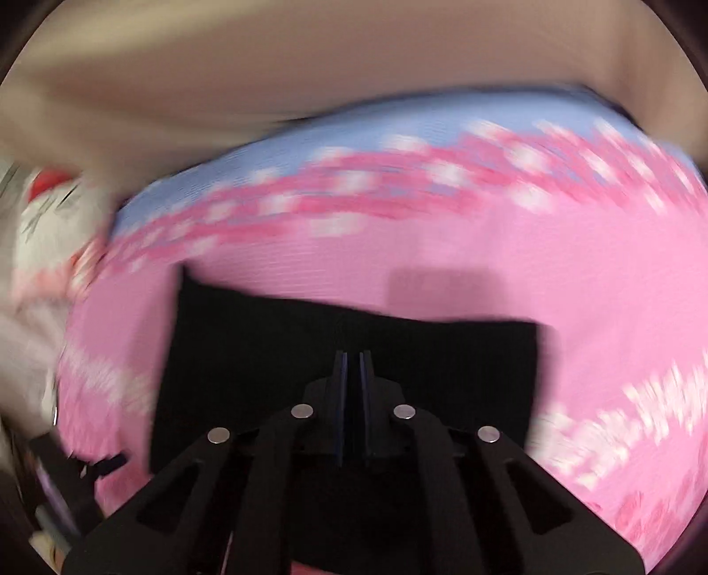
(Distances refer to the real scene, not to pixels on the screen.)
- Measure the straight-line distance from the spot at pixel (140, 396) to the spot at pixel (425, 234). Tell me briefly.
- About 38.4 cm.
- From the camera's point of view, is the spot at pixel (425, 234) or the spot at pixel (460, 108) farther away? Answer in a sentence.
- The farther one is the spot at pixel (460, 108).
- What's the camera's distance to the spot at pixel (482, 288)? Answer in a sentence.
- The depth is 18.9 cm.
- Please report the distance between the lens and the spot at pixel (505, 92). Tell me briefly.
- Close to 25.2 cm.
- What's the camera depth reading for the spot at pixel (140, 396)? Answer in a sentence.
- That's 25.1 cm.
